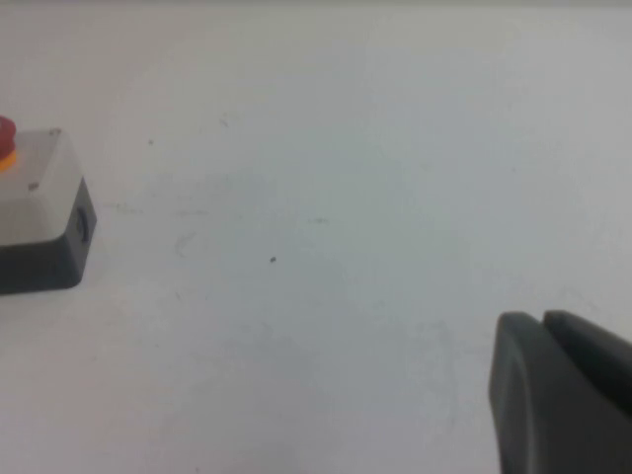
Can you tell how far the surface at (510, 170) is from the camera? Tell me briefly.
37.3 cm or so.
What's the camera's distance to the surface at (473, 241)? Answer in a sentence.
It's 32.2 cm away.
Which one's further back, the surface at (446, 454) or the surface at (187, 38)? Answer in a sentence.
That would be the surface at (187, 38).
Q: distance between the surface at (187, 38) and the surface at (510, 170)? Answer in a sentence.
That's roughly 33.7 cm.
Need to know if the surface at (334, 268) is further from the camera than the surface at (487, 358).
Yes.
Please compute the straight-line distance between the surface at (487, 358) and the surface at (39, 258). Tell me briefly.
About 21.9 cm, straight-line.
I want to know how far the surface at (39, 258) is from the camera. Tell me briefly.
Close to 30.0 cm.
